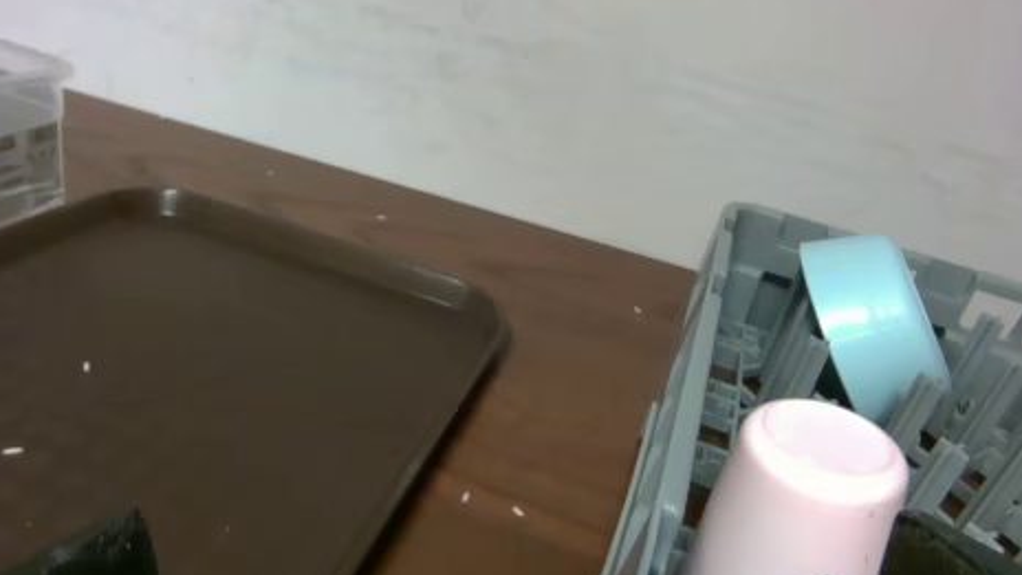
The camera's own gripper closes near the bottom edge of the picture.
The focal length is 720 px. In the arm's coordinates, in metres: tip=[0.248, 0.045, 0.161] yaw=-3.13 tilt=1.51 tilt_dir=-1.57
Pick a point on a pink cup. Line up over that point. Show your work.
Pink cup: at (791, 503)
Where the gripper would land: below the picture
Offset right in the picture ~ 0.101 m
Offset up in the picture ~ 0.109 m
Picture right, in the arm's axes = (cos(yaw), sin(yaw)) = (cos(-3.13), sin(-3.13)) = (-1.000, -0.012)
Picture up, in the arm's axes = (-sin(yaw), cos(yaw)) = (0.012, -1.000)
Move = offset right * picture right + offset up * picture up = 0.101 * (-1.000, -0.012) + 0.109 * (0.012, -1.000) = (-0.100, -0.110) m
Goal = tip + move = (0.248, 0.045) + (-0.100, -0.110) = (0.148, -0.065) m
Length of the move = sqrt((-0.100)**2 + (-0.110)**2) = 0.149 m
Lined up already (within 0.02 m)? 0.149 >= 0.02, so no
